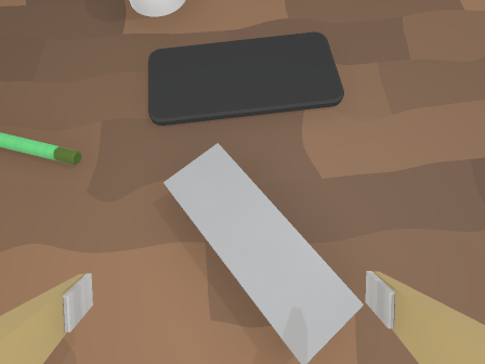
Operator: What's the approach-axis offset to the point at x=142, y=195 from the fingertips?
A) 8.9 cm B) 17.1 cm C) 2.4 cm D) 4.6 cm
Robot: A) 8.9 cm
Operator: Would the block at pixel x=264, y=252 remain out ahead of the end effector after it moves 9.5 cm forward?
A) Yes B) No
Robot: B) No
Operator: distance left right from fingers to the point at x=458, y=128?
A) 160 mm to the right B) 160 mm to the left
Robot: A) 160 mm to the right
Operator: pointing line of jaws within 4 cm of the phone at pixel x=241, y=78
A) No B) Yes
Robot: A) No
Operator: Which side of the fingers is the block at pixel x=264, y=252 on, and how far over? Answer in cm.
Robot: 1.9 cm to the right
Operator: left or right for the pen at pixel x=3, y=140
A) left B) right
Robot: A) left
